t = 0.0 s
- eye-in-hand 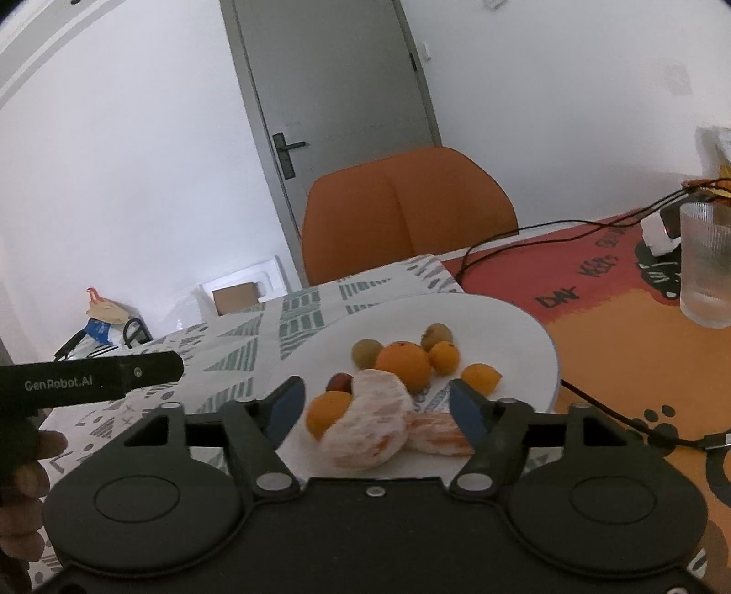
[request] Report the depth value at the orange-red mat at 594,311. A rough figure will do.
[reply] 0.3 m
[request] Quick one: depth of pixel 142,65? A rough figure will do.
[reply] 1.2 m
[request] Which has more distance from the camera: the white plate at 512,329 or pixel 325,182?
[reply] Pixel 325,182
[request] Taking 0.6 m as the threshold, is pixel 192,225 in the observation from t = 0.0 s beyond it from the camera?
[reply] Yes
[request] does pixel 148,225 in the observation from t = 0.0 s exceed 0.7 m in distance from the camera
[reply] Yes
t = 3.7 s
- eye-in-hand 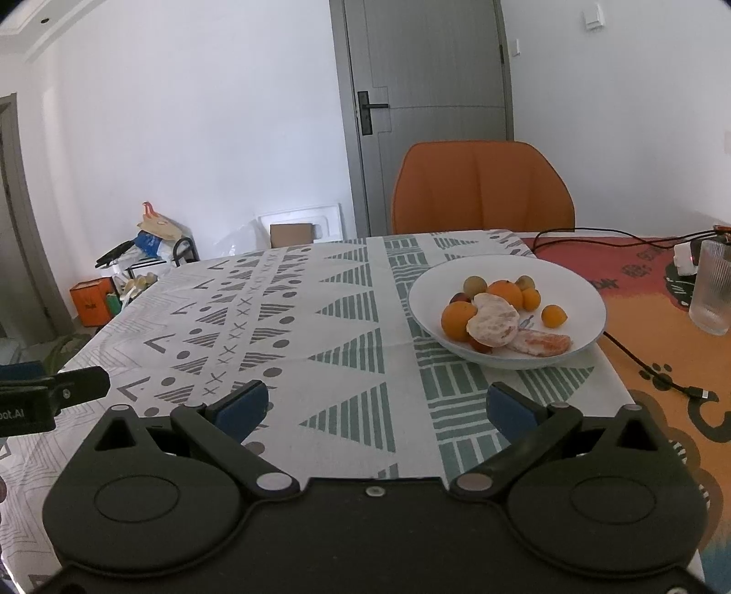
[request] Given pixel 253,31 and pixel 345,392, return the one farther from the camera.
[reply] Pixel 253,31
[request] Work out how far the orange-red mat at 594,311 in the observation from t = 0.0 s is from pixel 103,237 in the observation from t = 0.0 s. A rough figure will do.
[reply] 2.2 m
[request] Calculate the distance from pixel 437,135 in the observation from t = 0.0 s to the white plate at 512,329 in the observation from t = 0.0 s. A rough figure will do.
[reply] 1.6 m
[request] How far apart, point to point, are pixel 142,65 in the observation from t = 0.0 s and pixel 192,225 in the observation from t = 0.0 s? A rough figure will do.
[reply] 1.0 m
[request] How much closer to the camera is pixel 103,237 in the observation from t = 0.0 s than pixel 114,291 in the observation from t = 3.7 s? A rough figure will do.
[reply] 0.4 m
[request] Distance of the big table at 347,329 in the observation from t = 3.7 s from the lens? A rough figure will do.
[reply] 0.4 m
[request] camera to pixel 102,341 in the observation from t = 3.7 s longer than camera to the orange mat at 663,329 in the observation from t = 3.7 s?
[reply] Yes
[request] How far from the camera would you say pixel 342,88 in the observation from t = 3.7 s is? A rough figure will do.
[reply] 1.5 m
